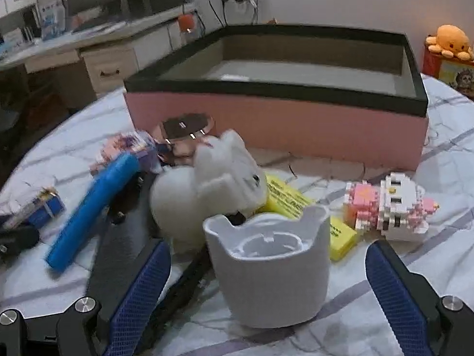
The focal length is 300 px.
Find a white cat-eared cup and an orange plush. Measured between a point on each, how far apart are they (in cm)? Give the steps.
White cat-eared cup: at (270, 263), depth ~ 10.9 cm
Orange plush: at (450, 43), depth ~ 92.2 cm
Offset across the image ~ 87.5 cm
Depth offset = 92.2 - 10.9 = 81.3 cm
Total distance = sqrt(offset across the image**2 + depth offset**2) = sqrt(87.5**2 + 81.3**2) = 119.4 cm
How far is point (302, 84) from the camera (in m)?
0.210
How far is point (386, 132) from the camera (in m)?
0.205
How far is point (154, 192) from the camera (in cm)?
16.7
